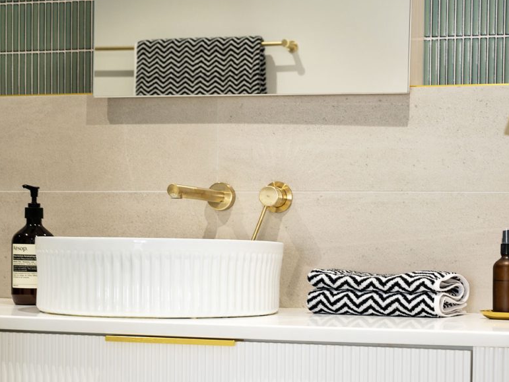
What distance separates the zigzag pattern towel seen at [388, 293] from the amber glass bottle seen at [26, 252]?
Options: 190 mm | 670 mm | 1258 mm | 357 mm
670 mm
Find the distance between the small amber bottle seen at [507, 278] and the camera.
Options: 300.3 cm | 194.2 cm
194.2 cm
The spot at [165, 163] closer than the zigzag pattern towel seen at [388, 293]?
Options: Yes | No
No
